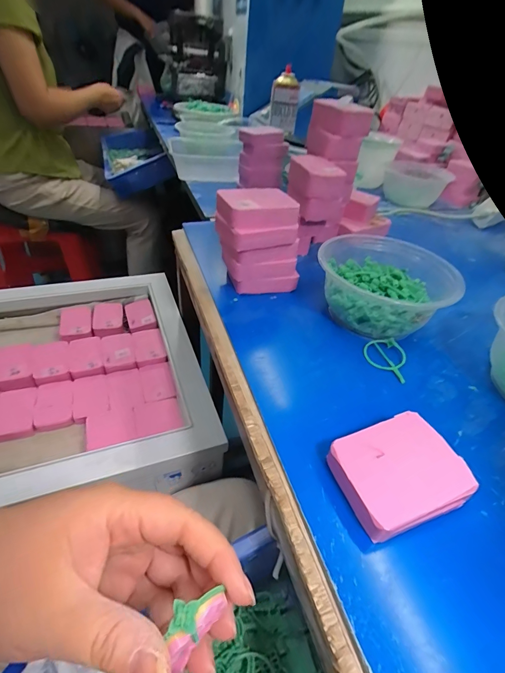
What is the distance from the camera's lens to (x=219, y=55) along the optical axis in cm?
106.2

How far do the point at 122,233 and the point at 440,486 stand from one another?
4.110ft

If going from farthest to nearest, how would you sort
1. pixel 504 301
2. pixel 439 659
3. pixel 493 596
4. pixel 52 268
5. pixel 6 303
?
pixel 52 268 → pixel 6 303 → pixel 504 301 → pixel 493 596 → pixel 439 659

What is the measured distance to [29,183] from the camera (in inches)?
39.44

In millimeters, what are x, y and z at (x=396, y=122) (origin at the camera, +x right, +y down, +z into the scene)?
(363, -540, 880)

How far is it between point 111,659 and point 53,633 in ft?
0.07

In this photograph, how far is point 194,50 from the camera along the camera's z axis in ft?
3.51

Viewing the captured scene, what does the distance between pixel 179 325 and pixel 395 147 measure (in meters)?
0.58

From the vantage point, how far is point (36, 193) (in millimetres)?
1016

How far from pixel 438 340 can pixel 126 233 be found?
1.15 m

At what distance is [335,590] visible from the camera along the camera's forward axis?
0.589ft

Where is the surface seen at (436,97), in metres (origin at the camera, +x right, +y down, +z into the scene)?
(0.413, -0.535, 0.781)

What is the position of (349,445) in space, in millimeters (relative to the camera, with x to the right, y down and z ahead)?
(62, 70, 224)

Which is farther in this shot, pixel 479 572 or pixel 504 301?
pixel 504 301

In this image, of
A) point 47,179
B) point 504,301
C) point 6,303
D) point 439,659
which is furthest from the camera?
point 47,179

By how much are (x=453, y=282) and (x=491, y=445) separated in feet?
0.48

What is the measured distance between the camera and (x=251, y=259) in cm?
35.2

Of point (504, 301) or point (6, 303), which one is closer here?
point (504, 301)

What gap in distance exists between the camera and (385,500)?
0.20m

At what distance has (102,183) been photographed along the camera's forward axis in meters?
1.19

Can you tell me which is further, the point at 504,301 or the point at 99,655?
the point at 504,301

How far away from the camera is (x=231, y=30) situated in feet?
3.32

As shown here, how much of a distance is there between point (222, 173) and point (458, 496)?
27.59 inches
